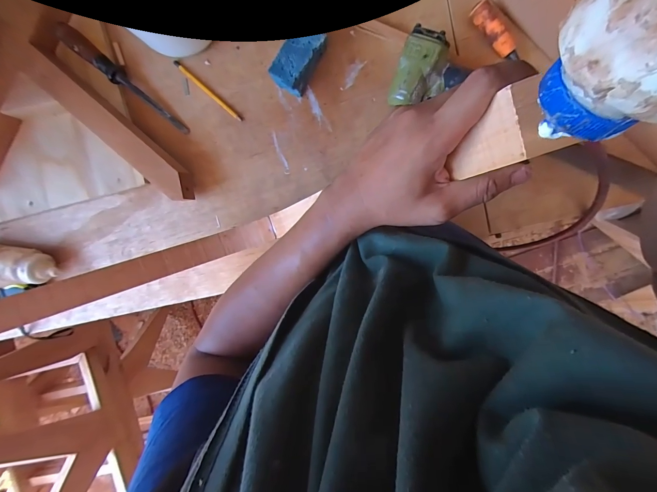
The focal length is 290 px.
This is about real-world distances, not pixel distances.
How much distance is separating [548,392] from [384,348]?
7.4 cm

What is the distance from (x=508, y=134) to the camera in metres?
0.17

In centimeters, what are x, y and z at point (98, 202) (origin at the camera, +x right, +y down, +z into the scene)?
(-43.3, -8.3, 55.4)

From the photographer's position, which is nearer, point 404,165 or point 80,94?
point 404,165

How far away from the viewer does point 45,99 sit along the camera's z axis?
0.50m

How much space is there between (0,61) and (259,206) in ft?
1.56

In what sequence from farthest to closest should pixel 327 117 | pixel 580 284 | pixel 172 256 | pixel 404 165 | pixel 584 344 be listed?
pixel 580 284 → pixel 327 117 → pixel 172 256 → pixel 404 165 → pixel 584 344

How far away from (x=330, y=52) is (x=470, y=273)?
45.1 cm

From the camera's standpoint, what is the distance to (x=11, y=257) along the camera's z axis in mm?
538

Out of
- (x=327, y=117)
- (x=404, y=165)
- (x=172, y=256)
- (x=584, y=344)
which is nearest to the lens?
(x=584, y=344)

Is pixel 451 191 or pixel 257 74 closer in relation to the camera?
pixel 451 191

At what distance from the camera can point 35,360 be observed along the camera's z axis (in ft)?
2.73

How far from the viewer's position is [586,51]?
0.10 meters

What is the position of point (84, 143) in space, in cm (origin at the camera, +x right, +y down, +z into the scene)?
(-43.4, -18.2, 52.4)

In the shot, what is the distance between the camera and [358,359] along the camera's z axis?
160 mm

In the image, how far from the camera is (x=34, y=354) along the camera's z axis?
0.82m

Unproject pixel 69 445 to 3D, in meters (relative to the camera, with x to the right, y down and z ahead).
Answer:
(-0.777, 0.599, 0.883)

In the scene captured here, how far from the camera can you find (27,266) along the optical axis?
1.772ft

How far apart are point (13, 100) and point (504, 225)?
85.9cm

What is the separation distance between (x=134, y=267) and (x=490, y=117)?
0.47 meters

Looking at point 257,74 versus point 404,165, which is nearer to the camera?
point 404,165

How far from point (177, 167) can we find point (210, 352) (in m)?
0.37

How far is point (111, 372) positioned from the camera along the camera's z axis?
106.4cm
